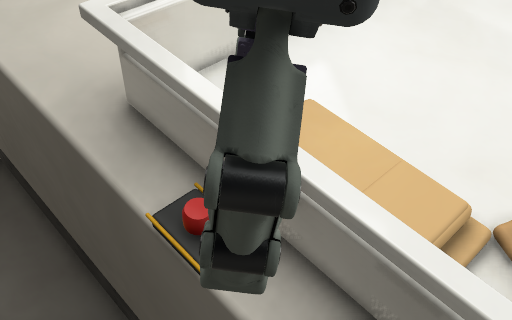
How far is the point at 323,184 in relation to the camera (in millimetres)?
607

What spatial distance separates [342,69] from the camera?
114.3 centimetres

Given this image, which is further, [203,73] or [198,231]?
[203,73]

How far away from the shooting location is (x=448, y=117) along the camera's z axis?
1.041 metres

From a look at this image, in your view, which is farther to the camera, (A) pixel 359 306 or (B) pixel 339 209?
(A) pixel 359 306

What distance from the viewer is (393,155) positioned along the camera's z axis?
851mm

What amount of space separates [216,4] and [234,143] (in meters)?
0.035

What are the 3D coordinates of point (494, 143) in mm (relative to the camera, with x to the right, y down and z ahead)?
(493, -34, 991)

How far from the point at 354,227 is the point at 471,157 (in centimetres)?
49.3

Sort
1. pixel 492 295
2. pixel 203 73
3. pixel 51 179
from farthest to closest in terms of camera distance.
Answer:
pixel 51 179 → pixel 203 73 → pixel 492 295

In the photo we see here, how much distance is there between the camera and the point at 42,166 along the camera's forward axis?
1.289 m

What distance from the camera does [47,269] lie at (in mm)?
1552

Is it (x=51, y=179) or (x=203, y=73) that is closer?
(x=203, y=73)

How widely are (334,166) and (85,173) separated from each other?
1.670ft

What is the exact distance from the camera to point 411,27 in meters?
1.299

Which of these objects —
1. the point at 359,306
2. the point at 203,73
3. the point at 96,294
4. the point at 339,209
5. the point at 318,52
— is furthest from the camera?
the point at 96,294

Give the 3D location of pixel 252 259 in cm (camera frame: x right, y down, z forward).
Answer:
(-0.1, 3.0, 14.4)

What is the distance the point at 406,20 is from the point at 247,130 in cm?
132.7

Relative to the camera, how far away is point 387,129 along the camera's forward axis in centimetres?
100.1

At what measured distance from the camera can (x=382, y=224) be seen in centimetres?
56.8

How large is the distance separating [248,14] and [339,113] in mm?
923

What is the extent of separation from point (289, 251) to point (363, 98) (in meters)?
0.434

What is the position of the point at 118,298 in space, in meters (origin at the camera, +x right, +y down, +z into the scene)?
(-0.400, 0.403, 1.395)
